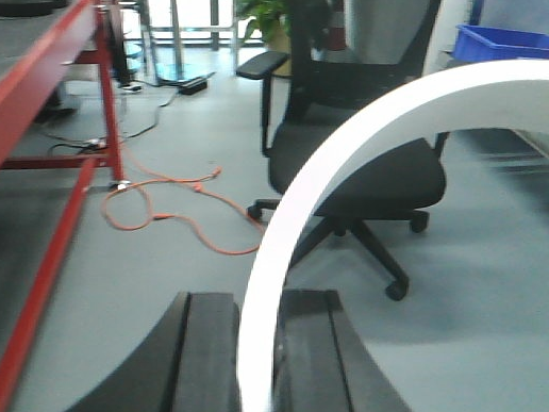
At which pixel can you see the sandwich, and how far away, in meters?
I'd need a view that shows the sandwich, and this one doesn't.
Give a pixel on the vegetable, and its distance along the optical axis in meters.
I can't spot any vegetable.
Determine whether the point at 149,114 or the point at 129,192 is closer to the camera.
the point at 129,192
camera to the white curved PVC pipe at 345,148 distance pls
0.12 metres
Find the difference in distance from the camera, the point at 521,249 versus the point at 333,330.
1.83 metres
